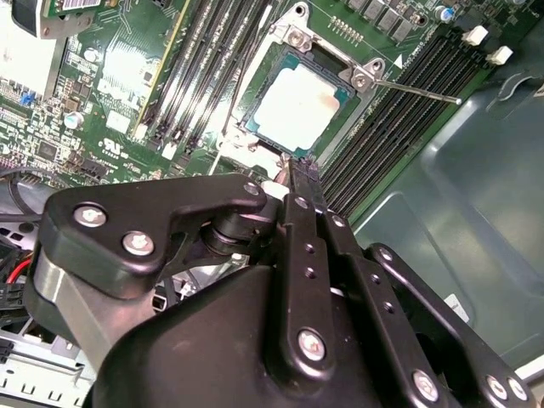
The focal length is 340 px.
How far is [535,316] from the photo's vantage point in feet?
0.418

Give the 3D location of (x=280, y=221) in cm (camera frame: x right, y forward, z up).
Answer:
(0.3, 11.2, -0.6)

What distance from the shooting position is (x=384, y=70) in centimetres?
20.3

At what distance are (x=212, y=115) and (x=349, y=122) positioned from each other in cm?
8.9

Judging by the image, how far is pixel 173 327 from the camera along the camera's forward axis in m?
0.063

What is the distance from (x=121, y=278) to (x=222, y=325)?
2.2 cm

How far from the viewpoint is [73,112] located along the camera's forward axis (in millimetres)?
214

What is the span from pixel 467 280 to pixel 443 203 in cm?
5.2

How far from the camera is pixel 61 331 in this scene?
0.257 ft

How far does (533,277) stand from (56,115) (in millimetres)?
274

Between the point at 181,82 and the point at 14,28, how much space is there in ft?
0.296

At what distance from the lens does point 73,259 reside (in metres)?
0.068

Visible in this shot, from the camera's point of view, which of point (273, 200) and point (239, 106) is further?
point (239, 106)

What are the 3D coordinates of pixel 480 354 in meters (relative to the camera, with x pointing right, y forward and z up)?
(0.055, 0.088, -0.040)

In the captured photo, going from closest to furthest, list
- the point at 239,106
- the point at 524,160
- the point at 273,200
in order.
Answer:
the point at 273,200, the point at 524,160, the point at 239,106

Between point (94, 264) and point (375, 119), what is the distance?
0.637 ft

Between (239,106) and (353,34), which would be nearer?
(353,34)

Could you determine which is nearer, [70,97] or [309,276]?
[309,276]

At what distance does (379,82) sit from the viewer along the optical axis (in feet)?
0.648

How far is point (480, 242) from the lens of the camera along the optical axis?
0.537ft

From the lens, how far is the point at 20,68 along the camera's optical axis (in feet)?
0.632

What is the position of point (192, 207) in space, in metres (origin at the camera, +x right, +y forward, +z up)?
(-0.022, 0.093, -0.002)

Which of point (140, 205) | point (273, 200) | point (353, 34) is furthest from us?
point (353, 34)
